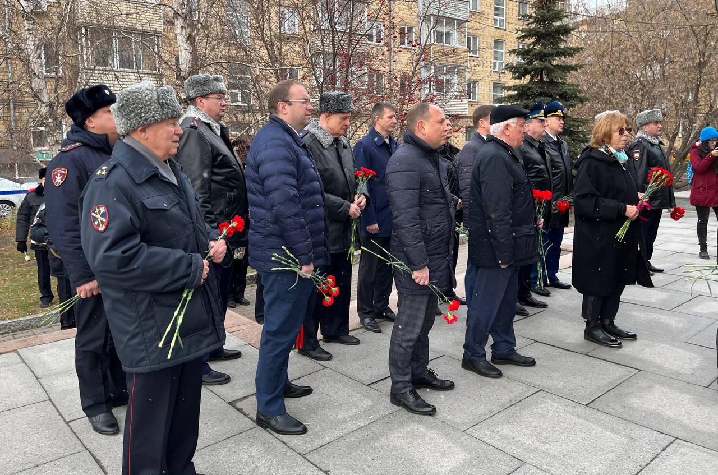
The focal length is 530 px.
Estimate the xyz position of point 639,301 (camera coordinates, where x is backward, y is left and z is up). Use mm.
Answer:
(-6184, -3297, -751)

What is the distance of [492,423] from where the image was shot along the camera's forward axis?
11.2 feet

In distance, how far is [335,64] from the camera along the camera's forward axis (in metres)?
9.66

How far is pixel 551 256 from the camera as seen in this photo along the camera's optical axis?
22.4ft

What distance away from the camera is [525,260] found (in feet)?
13.4

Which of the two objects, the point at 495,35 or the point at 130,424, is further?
the point at 495,35

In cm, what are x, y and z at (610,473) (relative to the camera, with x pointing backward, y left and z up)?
(-282, -135, -127)

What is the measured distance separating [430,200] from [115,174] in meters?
1.99

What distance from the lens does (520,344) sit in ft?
16.1

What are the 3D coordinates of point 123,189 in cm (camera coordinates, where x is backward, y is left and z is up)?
(-225, 100, 20)

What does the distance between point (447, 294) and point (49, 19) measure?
31.4ft

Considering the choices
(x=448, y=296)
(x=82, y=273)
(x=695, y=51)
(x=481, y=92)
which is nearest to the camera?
(x=82, y=273)

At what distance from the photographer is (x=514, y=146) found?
414 cm

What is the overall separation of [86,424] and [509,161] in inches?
138

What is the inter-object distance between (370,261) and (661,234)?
846 centimetres

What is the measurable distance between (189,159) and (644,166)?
6.14m

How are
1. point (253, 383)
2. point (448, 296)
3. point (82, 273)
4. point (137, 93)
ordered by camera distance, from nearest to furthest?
point (137, 93) → point (82, 273) → point (253, 383) → point (448, 296)

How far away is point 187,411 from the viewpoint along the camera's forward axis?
2596 mm

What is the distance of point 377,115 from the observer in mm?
5543

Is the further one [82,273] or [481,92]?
[481,92]

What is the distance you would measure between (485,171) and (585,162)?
50.5 inches

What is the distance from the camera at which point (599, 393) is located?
12.5 ft

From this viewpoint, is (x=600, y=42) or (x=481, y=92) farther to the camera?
(x=481, y=92)
